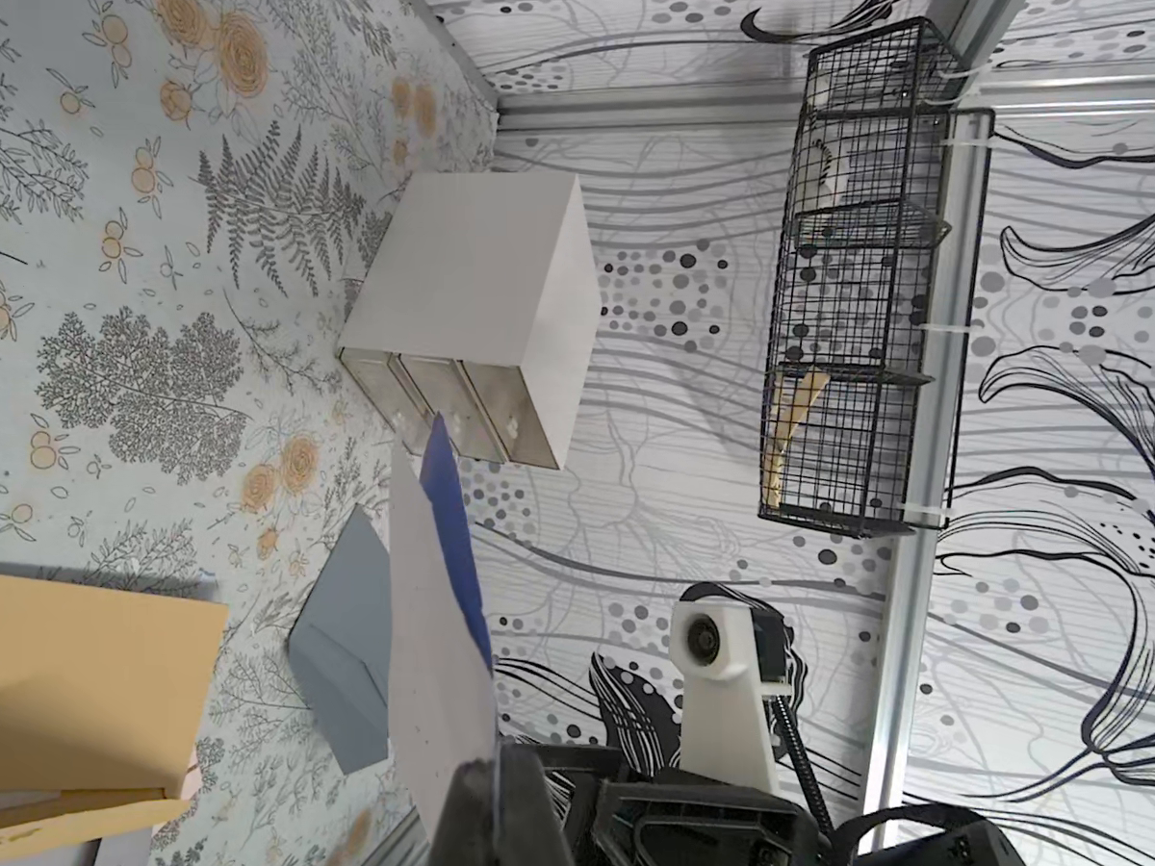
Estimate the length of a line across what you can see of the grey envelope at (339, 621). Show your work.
Physical size ≈ 18.6 cm
Edges: (339, 538), (339, 764)
Apparent size = 764 - 538 = 226 px
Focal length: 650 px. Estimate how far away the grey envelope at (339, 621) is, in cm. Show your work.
Depth = focal length · physical size / apparent size = 650 · 18.6 / 226 = 53.5 cm
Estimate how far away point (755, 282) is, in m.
0.67
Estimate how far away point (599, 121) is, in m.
0.72
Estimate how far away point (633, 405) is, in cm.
71.1
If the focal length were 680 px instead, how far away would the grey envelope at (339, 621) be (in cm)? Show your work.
Depth = focal length · physical size / apparent size = 680 · 18.6 / 226 = 56.0 cm
